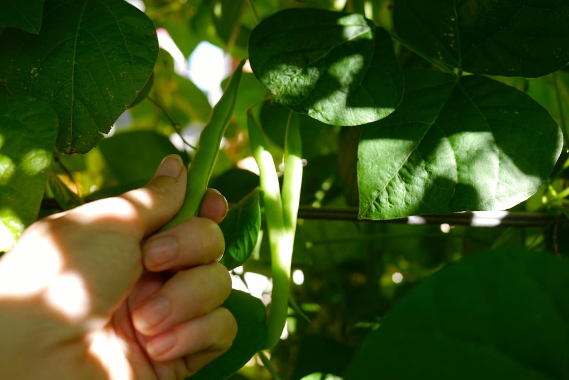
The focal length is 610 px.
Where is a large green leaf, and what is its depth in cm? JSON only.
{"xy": [455, 148], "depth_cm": 31.6}
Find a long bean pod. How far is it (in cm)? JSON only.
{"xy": [278, 220], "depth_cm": 33.1}
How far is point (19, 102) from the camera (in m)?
0.31
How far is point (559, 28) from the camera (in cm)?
32.3
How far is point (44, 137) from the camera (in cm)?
30.9
